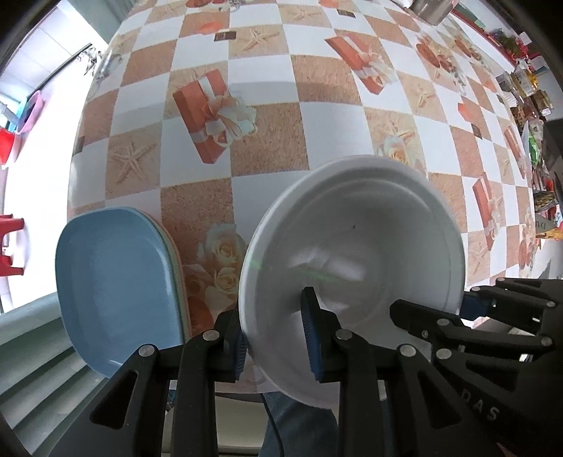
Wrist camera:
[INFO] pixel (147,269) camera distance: 0.150m
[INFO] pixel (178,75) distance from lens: 0.152m
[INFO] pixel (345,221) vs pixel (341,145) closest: pixel (345,221)
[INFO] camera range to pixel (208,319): 0.165m
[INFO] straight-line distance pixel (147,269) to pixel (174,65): 0.203m
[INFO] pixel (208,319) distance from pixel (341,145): 0.182m
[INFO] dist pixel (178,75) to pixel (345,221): 0.208m
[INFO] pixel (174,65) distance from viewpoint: 0.151m
